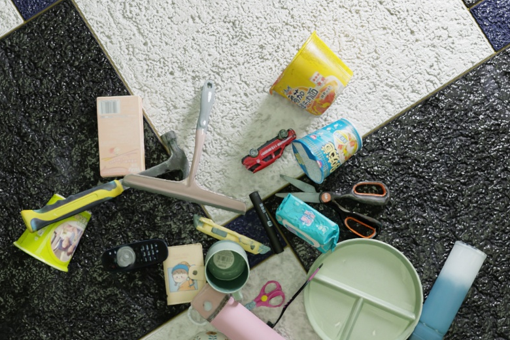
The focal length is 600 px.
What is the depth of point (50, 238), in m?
1.09
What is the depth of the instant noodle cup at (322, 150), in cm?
115.1
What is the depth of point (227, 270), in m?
1.10
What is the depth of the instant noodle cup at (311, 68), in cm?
113.8
